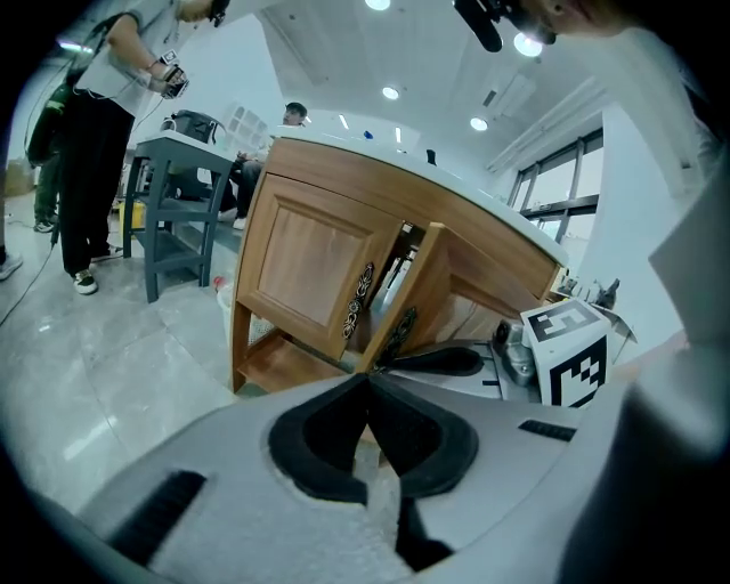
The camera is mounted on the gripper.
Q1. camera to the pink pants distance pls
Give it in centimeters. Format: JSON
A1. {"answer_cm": null}

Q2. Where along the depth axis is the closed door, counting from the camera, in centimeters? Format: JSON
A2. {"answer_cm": 29.8}

